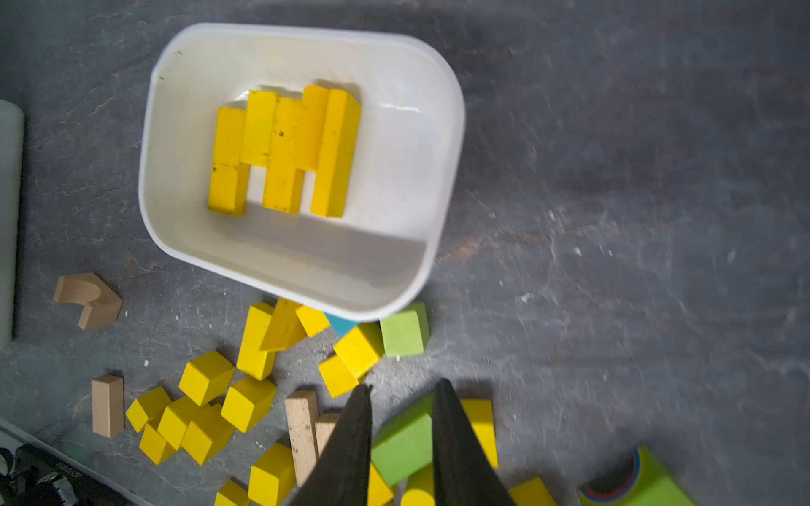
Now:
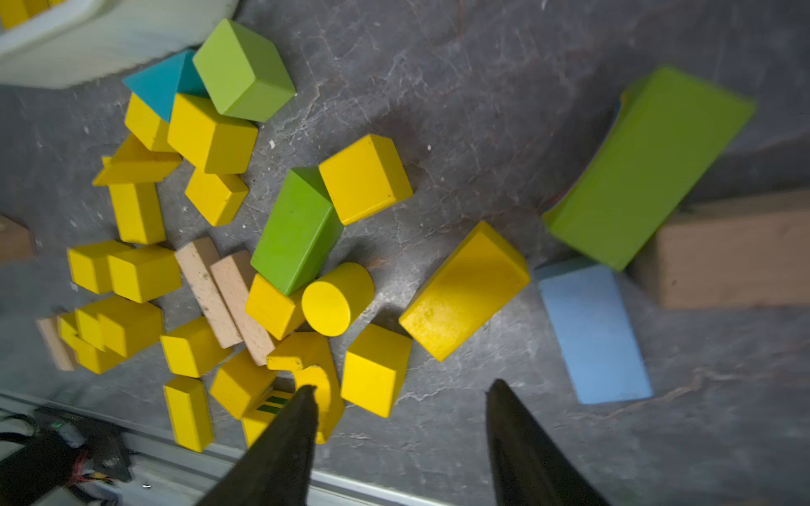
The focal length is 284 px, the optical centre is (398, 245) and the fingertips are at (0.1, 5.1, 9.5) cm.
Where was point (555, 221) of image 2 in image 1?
out of view
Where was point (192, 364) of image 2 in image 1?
[275, 501]
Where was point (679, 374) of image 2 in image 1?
out of view
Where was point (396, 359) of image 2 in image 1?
out of view
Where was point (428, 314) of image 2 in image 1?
out of view
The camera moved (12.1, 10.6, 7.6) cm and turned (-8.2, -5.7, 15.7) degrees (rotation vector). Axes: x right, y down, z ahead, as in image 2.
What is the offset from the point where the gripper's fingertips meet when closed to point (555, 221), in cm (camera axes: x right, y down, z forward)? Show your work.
Match in image 1: out of view, so can't triangulate
Depth ~ 10.8 cm
Right of the camera = (x - centre x) * depth / focal length = (555 - 398) * 10.8 / 284 = 6.0 cm
Down from the camera = (y - centre y) * depth / focal length = (221 - 245) * 10.8 / 284 = -0.9 cm
From the fingertips = (right, down, depth) - fingertips = (6.0, -0.9, 10.8) - (0.1, 5.1, 9.5) = (5.9, -6.0, 1.3) cm
Between the fingers? no
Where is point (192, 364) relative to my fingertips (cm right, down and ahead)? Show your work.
Match in image 1: (275, 501)
Lens distortion: small
Corrected for the turn = (275, 501) rotated by (8.2, 5.7, -15.7) degrees = (376, 447)
Disparity in x = 376 - 192 = 184 px
Pixels from centre = 376 - 398 = -22 px
Depth = (focal length * move right - pixels from centre * move ahead) / disparity = (284 * 12.1 - (-22) * 7.6) / 184 = (3436.4 - (-167.2)) / 184 = 3603.6 / 184 = 19.6 cm
Right of the camera ~ -14.2 cm
Down from the camera ~ 7.7 cm
From the fingertips = (right, down, depth) - fingertips = (-14.2, 7.7, 19.6) - (0.1, 5.1, 9.5) = (-14.3, 2.6, 10.1) cm
Between the fingers? no
